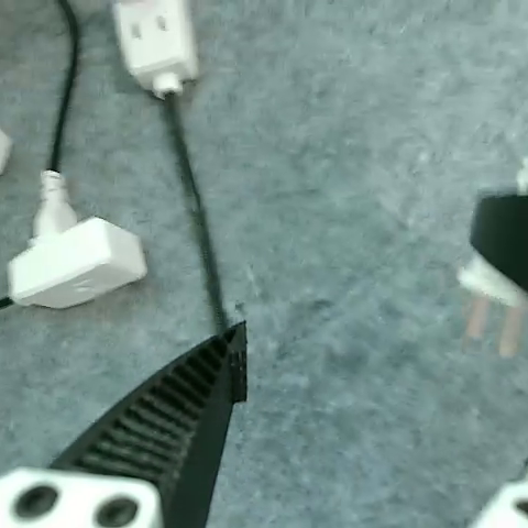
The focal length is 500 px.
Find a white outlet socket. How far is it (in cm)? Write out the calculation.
Pixel: (155, 37)
Edge pixels: (121, 52), (195, 39)
Span in the image = √((195 - 121)² + (52 - 39)²) = 75 px
Real span ≈ 3.0 cm
Distance = focal length × real span / span in the image = 500 × 3.0 / 75 = 20.0 cm
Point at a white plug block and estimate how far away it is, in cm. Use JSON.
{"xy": [78, 261], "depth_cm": 18.4}
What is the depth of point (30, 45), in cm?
21.8
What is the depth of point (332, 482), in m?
0.187
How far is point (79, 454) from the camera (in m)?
0.084
